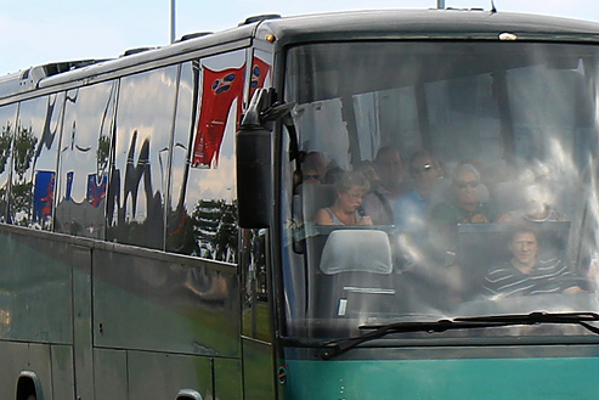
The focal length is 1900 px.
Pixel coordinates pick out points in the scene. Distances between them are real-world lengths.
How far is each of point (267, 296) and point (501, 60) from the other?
1.83m

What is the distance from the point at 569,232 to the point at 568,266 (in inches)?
7.2

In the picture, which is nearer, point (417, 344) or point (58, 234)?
point (417, 344)

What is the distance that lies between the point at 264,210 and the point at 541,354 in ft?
5.39

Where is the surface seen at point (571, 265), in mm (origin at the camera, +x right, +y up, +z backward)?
(1454, -350, -10091)

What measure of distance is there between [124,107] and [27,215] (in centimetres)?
224

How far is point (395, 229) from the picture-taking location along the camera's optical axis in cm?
998

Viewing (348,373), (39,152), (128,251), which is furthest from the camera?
(39,152)

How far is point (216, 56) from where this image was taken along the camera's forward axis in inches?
441

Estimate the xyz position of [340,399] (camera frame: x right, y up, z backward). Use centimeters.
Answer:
(21, -103, -981)

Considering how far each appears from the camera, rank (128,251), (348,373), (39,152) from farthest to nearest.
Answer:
(39,152), (128,251), (348,373)

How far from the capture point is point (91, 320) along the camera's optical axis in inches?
511

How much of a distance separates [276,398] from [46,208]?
463 cm

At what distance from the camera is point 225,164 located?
35.3 feet

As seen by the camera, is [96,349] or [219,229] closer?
[219,229]

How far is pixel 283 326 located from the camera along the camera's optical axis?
32.5 feet

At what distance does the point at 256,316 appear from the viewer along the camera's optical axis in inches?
400

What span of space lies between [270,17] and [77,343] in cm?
360

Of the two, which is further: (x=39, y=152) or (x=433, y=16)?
(x=39, y=152)

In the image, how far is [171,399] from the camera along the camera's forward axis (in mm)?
11540

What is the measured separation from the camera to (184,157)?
37.5 ft

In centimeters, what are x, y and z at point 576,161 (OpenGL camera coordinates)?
(150, 21, -1024)

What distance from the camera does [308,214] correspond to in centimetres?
1001
